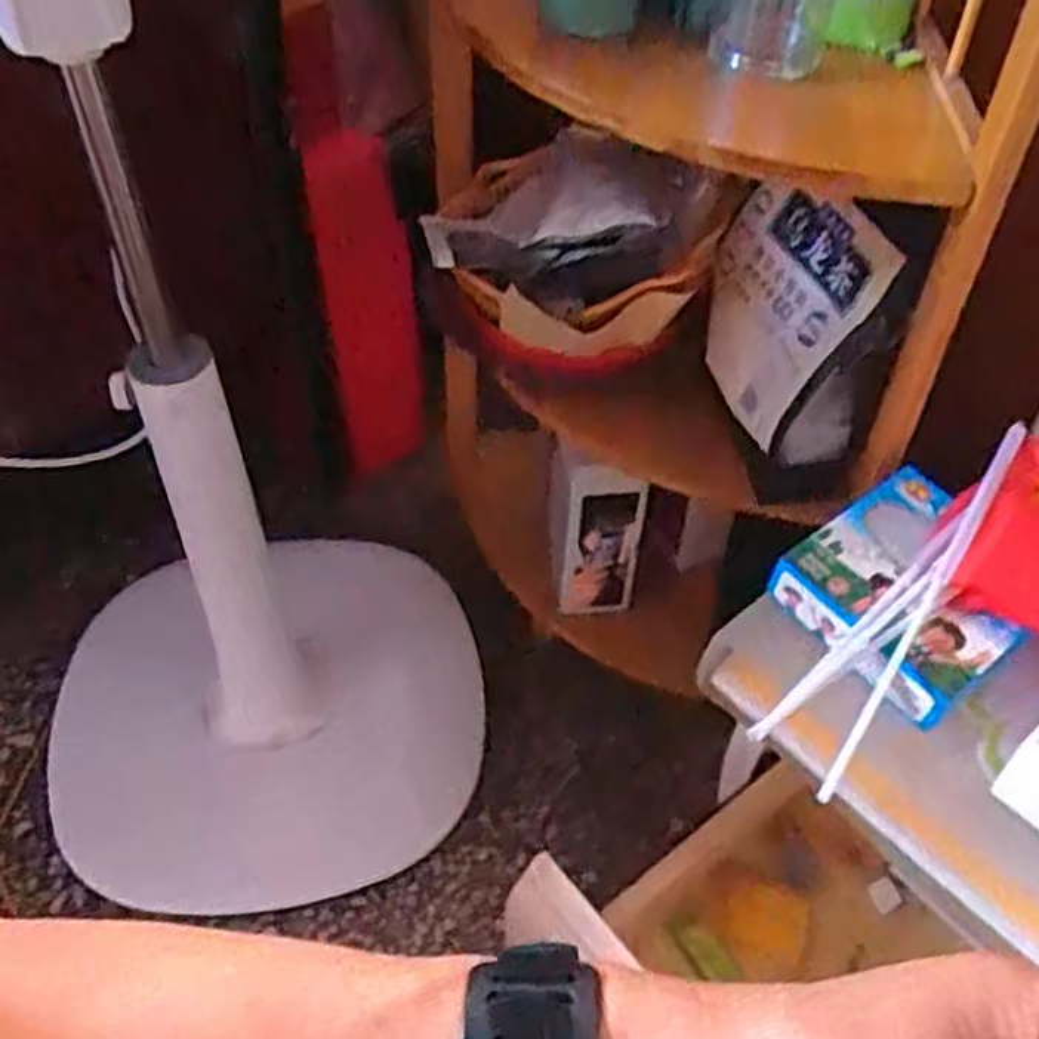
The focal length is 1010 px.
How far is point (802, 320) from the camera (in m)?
0.67
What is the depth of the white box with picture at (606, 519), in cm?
91.0
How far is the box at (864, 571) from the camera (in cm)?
59.9
